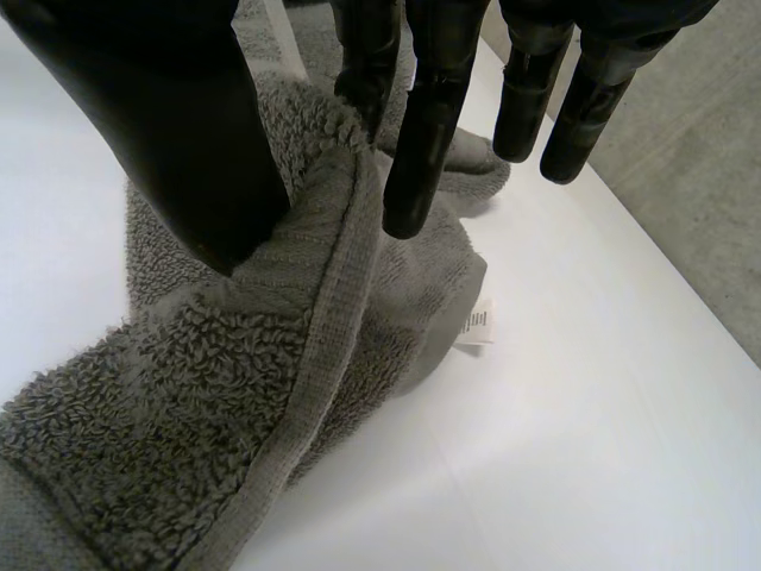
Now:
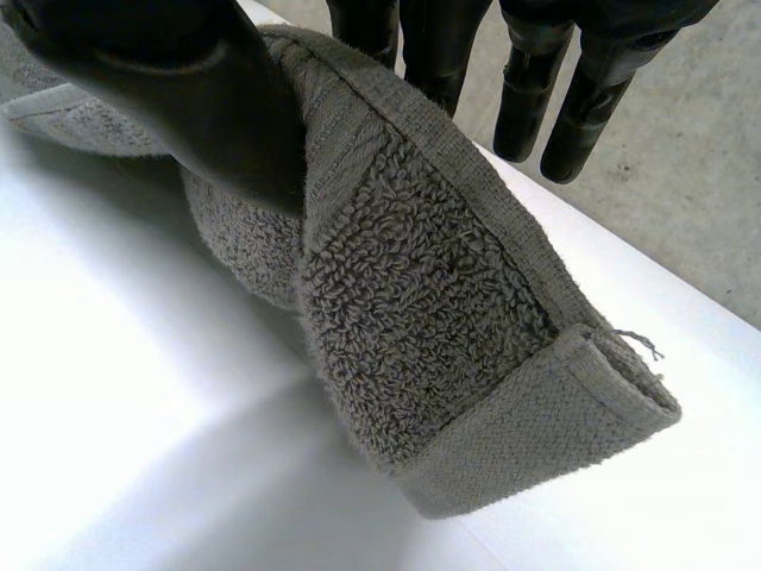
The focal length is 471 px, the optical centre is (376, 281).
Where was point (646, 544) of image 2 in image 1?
out of view
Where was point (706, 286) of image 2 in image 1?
out of view
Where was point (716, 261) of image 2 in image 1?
out of view
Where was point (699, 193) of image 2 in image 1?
out of view
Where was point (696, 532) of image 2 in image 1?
out of view
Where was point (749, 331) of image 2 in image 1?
out of view
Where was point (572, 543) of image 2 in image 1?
out of view
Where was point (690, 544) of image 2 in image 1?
out of view
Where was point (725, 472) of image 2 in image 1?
out of view
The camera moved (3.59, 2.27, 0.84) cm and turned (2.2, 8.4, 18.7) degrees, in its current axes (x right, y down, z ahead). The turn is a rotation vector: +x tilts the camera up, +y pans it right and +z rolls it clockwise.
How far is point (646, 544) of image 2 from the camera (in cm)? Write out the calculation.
In image 1: out of view, so can't triangulate
Estimated depth ≈ 26.6 cm
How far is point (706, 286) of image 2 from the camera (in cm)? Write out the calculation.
In image 1: out of view, so can't triangulate
Estimated depth ≈ 58.3 cm
